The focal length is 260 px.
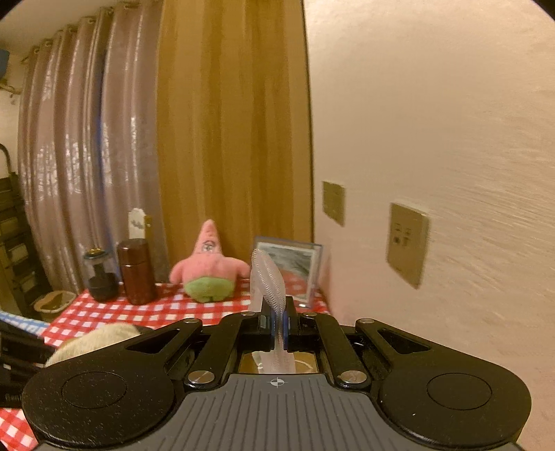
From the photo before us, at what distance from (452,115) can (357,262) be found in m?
0.344

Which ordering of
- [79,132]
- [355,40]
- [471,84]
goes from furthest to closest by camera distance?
[79,132]
[355,40]
[471,84]

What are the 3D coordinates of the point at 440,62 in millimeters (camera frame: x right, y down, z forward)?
(161, -175, 174)

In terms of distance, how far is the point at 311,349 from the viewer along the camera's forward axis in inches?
3.94

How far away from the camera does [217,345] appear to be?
7.9 centimetres

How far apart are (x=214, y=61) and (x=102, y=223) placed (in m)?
1.491

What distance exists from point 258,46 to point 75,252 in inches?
79.97

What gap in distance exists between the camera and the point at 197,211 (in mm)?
824

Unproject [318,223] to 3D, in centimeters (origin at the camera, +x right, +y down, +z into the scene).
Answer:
(12.8, -4.9, 80.4)

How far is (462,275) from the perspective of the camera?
0.636ft

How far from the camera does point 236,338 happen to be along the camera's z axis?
0.284 feet

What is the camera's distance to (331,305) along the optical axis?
0.691 meters

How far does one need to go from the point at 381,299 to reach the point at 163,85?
2.867 ft

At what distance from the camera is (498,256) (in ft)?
0.484

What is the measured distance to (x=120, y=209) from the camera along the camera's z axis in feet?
5.290

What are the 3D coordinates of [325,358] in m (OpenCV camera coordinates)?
(0.014, 0.036, 0.072)

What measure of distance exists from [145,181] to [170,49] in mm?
1093

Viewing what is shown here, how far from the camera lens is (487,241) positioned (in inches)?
6.33

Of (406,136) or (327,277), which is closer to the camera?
(406,136)

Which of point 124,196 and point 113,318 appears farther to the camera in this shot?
point 124,196

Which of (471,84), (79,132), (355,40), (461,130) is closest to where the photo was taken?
(471,84)

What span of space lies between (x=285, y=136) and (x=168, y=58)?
19.79 inches
